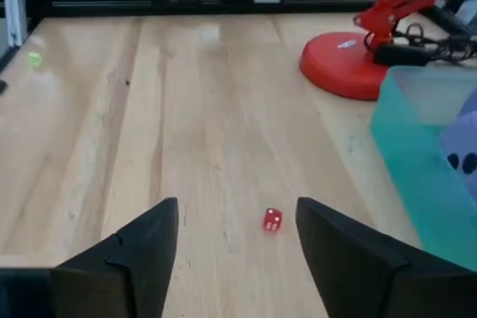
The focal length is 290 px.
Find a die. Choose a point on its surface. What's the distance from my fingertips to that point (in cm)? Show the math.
Where the fingertips would meet: pixel (237, 210), depth ≈ 10.9 cm
Die: pixel (273, 215), depth ≈ 24.5 cm
Ahead = object depth − fingertip depth = 24.5 − 10.9 = 13.6 cm
Right of the fingertips ≈ 4.3 cm
Down from the fingertips ≈ 2.7 cm
Total distance = √(ahead² + right² + down²) = √(13.6² + 4.3² + 2.7²) = 14.5 cm
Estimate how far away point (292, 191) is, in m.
0.27
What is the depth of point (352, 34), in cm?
42.7
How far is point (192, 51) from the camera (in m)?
0.45
